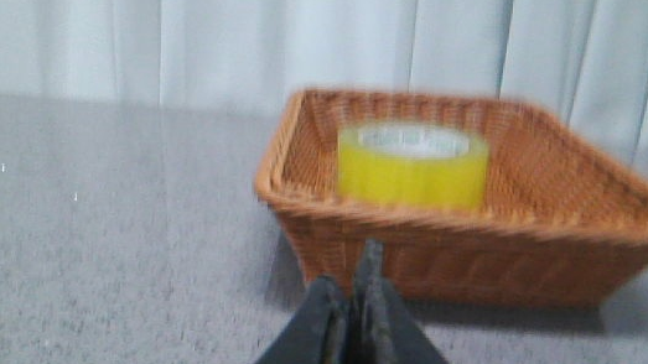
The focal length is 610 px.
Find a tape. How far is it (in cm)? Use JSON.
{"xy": [420, 165], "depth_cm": 39.7}
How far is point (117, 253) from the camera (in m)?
0.38
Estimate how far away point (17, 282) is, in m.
0.34
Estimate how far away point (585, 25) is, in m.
0.75
